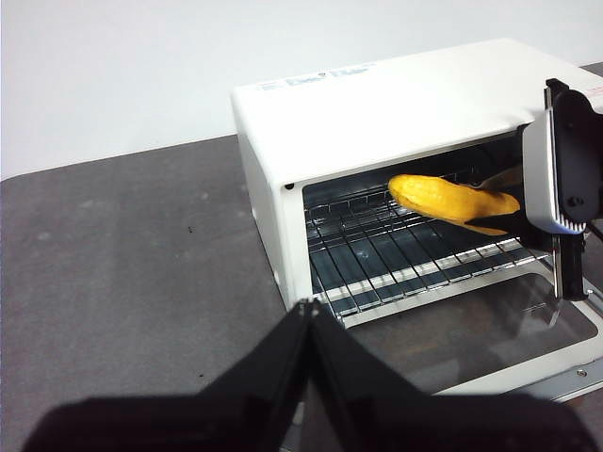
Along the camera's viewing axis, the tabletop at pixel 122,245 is 23 inches out.
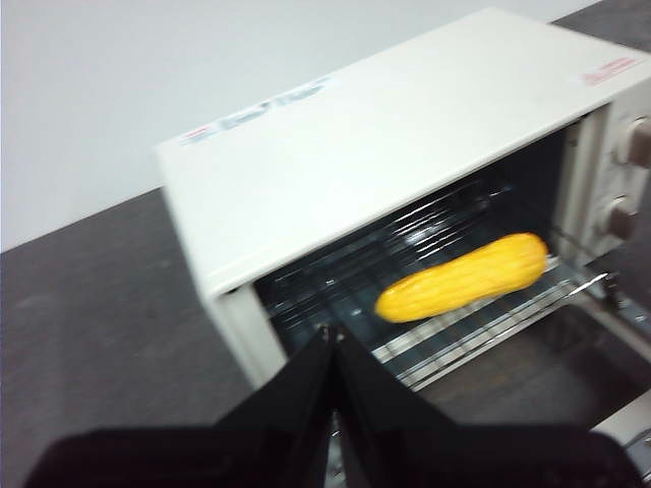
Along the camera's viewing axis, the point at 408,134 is 13 inches out.
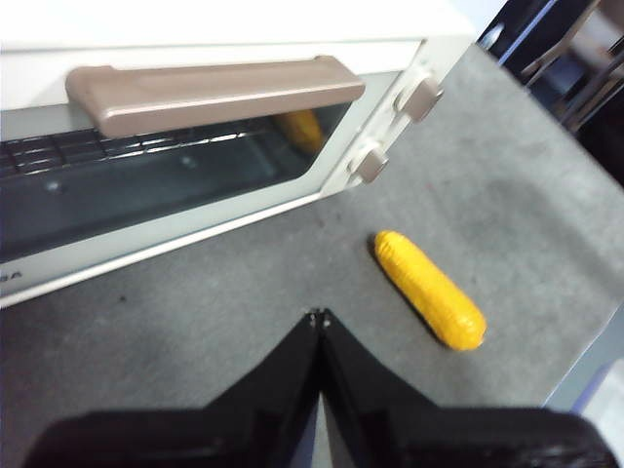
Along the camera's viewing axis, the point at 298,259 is 16 inches out.
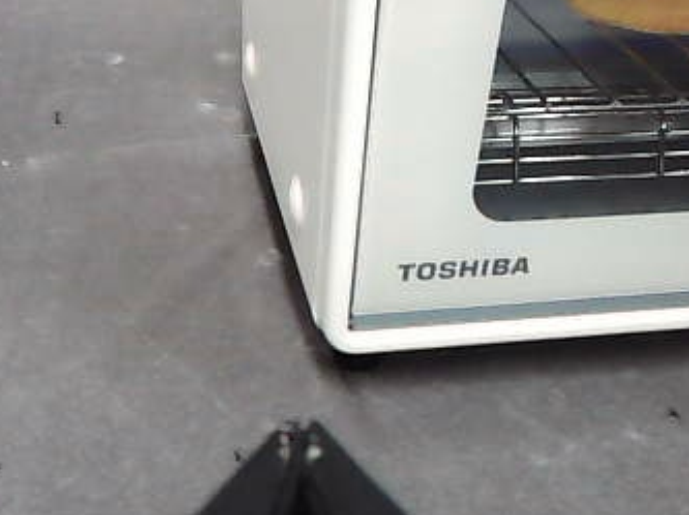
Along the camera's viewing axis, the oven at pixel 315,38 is 11 inches out.
